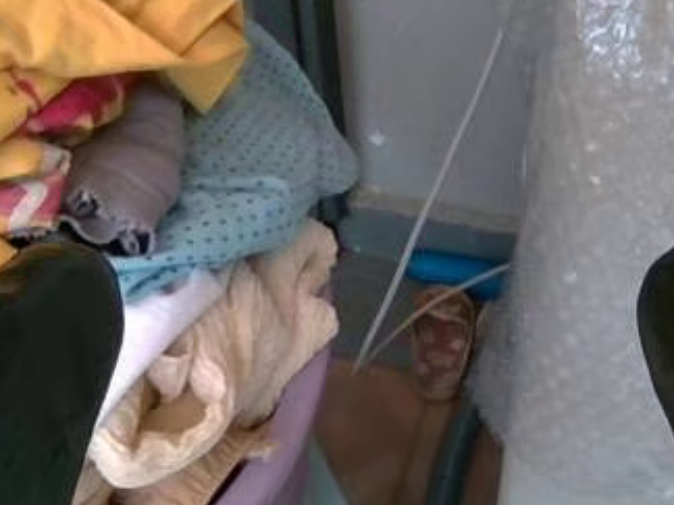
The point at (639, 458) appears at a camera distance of 0.383 m.
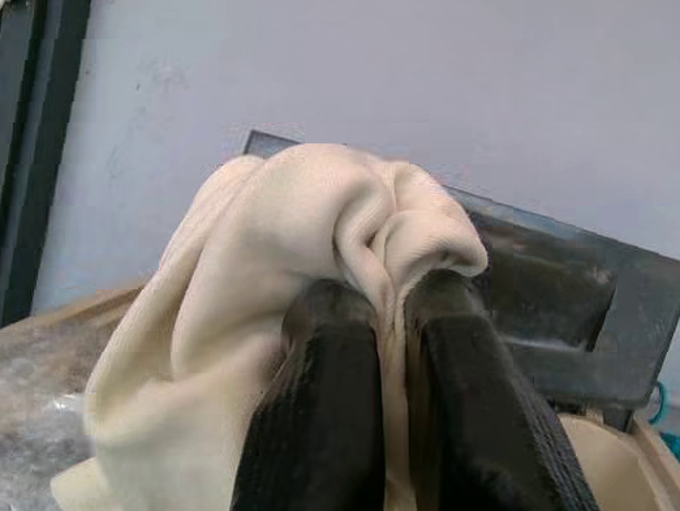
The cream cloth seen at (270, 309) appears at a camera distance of 0.090 m.
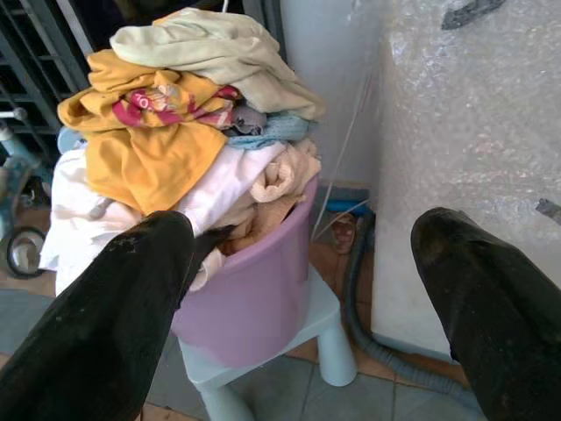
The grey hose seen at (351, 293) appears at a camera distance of 1.000 m.
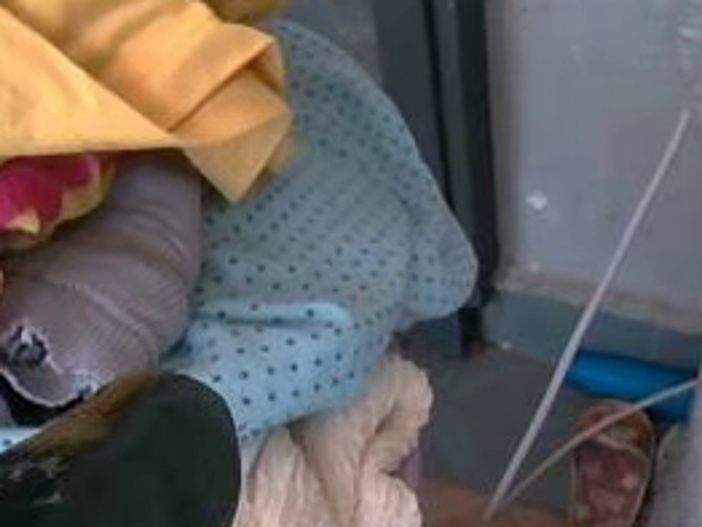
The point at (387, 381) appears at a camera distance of 0.339 m.
